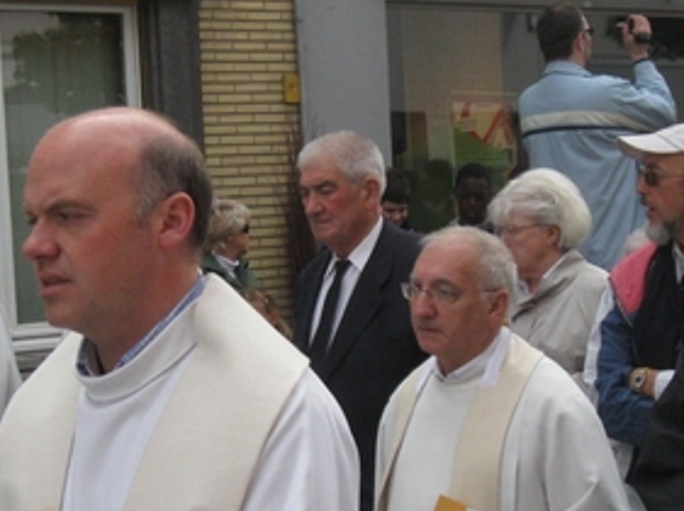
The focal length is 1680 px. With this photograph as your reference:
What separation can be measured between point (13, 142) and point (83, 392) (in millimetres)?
7622

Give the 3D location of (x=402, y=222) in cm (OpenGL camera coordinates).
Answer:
(40, 21, -1096)

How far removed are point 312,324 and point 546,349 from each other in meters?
0.91

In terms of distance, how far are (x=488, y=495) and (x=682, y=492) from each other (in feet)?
2.31

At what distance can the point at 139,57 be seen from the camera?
10.9 meters

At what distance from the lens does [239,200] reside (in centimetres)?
1110

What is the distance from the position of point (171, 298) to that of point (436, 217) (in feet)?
30.0

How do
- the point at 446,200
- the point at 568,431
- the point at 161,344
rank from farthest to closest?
the point at 446,200 → the point at 568,431 → the point at 161,344

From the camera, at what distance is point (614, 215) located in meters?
7.96

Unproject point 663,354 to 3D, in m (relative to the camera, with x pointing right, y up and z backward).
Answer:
(0.97, -0.30, -5.06)

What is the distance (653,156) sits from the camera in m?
4.90

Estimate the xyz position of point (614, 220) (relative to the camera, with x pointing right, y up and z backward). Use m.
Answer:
(1.29, 0.17, -7.95)

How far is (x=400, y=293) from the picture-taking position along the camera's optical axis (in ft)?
19.7

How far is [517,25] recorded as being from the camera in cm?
1279

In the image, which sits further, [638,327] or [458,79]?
[458,79]

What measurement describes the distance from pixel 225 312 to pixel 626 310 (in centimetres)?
228

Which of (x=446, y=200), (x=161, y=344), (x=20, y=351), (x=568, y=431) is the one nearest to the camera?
(x=161, y=344)

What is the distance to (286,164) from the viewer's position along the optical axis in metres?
11.3

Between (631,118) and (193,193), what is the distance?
480 centimetres

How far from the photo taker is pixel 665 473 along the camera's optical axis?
164 inches

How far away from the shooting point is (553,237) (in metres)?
6.43

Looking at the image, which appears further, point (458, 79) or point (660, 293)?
point (458, 79)

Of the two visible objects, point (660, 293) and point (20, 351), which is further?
point (20, 351)
